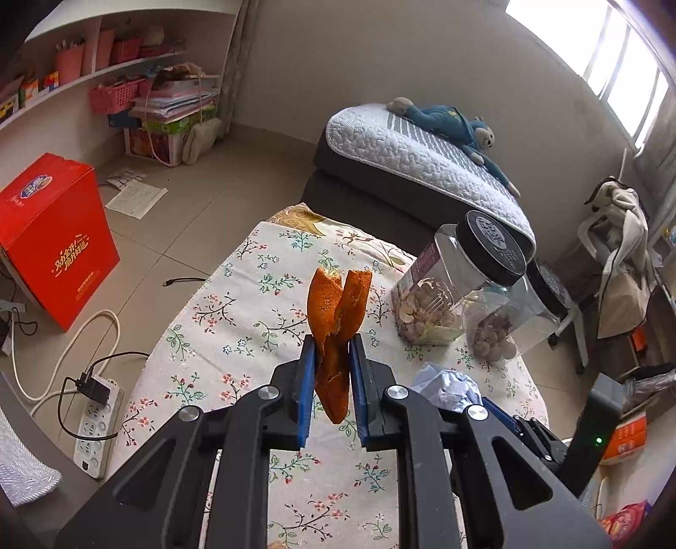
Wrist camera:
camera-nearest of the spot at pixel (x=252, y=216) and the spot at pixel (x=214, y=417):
the spot at pixel (x=214, y=417)
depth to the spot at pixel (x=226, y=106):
864 mm
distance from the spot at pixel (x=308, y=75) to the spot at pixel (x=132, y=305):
1010 mm
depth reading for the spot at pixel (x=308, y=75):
806 mm
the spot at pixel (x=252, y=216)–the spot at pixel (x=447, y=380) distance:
734 mm
